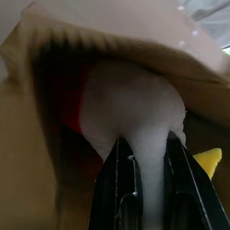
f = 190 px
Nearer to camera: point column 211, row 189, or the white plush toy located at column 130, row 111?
Point column 211, row 189 is in front.
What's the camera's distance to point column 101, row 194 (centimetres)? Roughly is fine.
6 centimetres or so.
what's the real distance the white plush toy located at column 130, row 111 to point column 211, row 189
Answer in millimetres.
Somewhere around 42 millimetres.
